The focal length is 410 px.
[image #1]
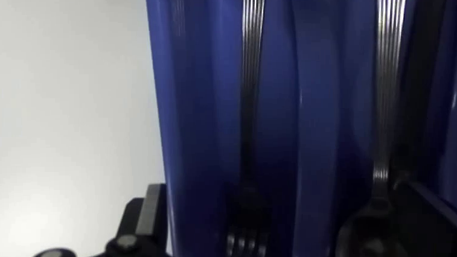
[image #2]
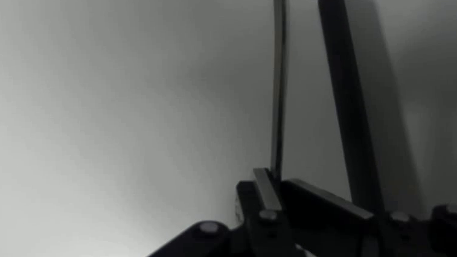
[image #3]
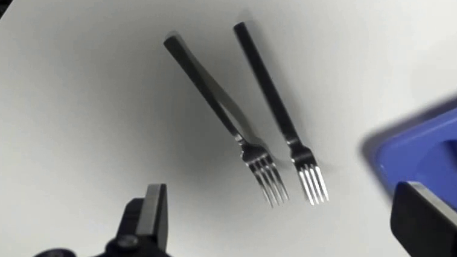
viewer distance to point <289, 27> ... 36.7 cm
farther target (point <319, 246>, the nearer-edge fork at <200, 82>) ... point <319, 246>
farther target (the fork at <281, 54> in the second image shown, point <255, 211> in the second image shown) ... the fork at <281, 54> in the second image shown
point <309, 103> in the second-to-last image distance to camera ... 19.0 cm
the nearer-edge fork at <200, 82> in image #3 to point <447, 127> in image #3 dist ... 21.1 cm
